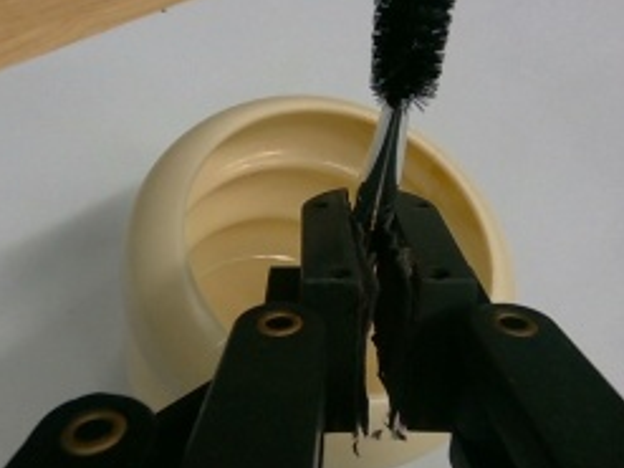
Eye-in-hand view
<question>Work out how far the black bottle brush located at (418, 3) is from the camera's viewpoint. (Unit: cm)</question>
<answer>about 8.1 cm</answer>
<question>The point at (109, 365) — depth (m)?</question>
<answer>about 0.199 m</answer>
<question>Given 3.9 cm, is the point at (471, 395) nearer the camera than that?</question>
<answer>no</answer>
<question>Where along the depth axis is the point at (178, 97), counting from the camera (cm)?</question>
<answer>about 26.4 cm</answer>
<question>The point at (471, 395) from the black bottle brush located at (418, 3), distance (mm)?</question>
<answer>about 57 mm</answer>
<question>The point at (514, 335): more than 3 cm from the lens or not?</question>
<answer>yes</answer>
